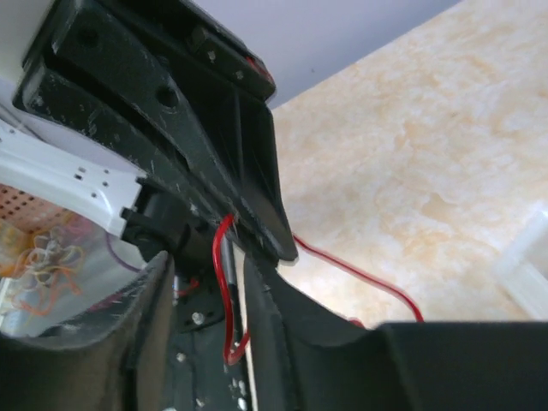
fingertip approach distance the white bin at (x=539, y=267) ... 67 millimeters
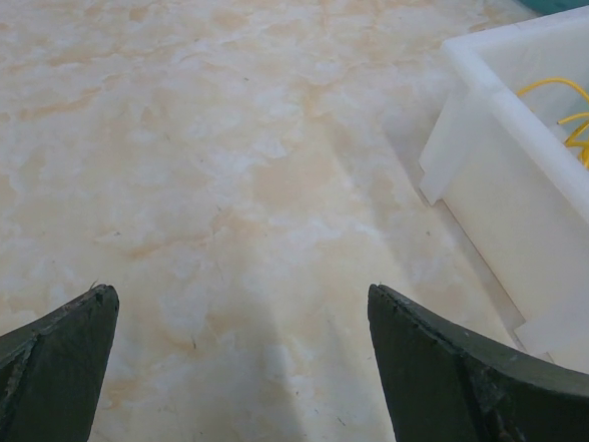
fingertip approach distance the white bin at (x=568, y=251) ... 22 millimeters
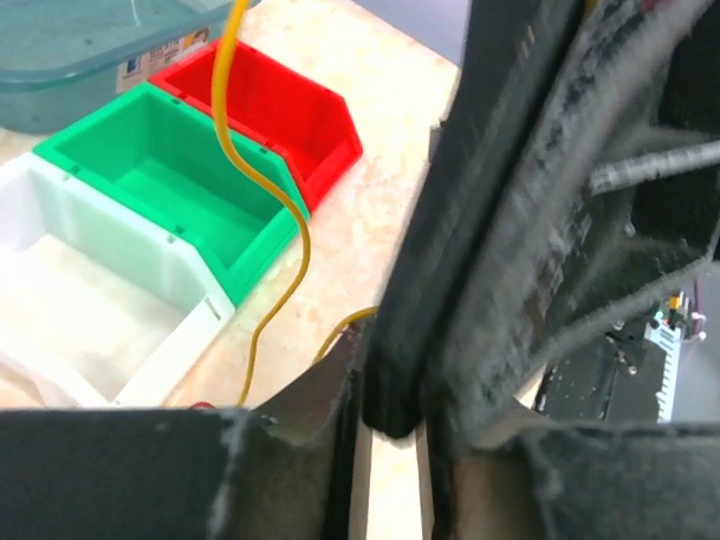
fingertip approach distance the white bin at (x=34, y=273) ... 160 millimeters
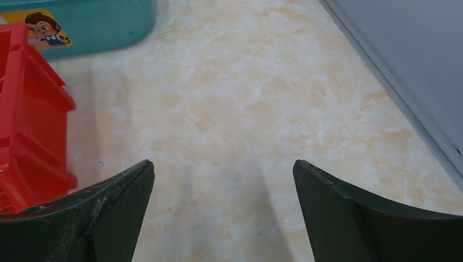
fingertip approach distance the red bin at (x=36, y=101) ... 63 millimeters
